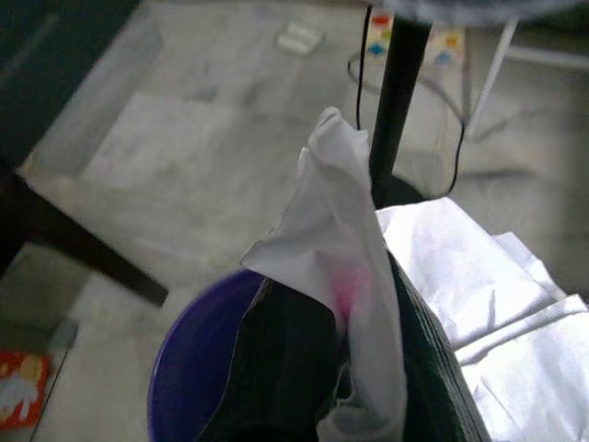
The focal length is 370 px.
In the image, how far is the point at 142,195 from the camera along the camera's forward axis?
837mm

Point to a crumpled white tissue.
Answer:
(345, 277)

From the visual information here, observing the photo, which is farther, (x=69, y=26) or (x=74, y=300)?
(x=69, y=26)

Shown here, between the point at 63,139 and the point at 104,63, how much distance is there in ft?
0.810

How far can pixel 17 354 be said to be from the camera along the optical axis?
0.591 meters

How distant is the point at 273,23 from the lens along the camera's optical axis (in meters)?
1.025

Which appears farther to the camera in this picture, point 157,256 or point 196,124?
point 196,124

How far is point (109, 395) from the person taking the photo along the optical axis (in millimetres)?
653

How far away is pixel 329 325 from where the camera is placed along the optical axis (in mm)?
62

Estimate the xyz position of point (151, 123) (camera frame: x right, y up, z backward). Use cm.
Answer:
(-34.9, 22.9, -91.0)

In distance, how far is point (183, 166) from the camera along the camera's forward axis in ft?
2.810

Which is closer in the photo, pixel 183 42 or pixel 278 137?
pixel 278 137

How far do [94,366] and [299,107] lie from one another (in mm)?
687

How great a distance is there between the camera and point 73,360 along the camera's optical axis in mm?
684

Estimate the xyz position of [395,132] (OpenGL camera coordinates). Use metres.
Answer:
(0.128, 0.109, -0.477)

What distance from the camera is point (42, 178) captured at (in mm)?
870

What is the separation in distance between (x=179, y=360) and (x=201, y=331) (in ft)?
0.131

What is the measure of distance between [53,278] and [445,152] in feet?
2.863
